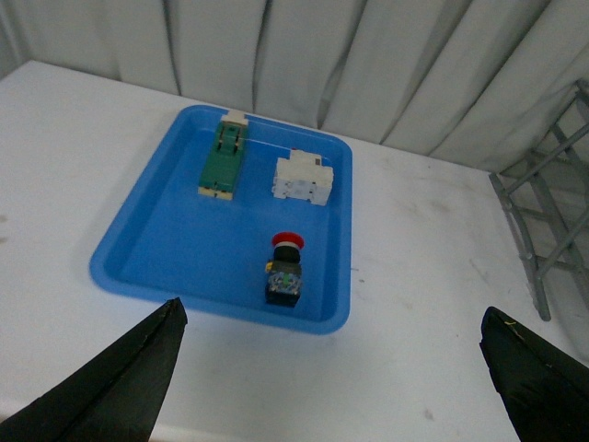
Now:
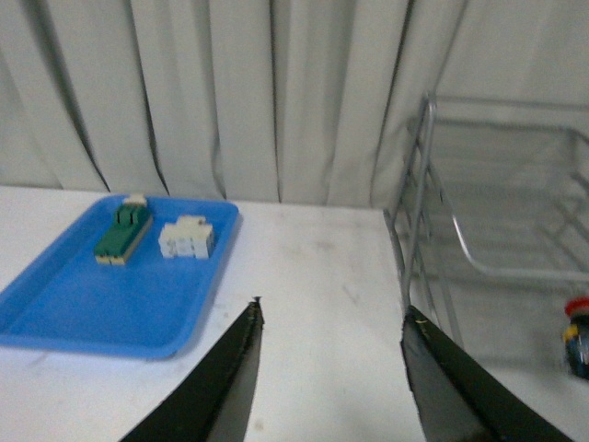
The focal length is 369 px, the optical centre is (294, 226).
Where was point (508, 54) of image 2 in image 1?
out of view
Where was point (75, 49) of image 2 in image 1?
out of view
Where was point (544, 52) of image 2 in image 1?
out of view
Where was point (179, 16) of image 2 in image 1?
out of view
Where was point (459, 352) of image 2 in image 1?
on the gripper
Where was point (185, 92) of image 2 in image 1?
out of view
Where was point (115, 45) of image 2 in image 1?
out of view
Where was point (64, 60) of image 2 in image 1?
out of view
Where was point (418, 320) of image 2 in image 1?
on the gripper
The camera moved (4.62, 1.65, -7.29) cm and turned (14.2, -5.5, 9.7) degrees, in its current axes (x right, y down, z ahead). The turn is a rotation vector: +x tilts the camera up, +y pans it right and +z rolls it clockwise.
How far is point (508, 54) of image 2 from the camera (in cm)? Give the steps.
Match in image 1: out of view, so can't triangulate
Estimated depth ≈ 50.8 cm
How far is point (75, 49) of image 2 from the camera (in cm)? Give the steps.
Match in image 1: out of view, so can't triangulate
Estimated depth ≈ 55.0 cm
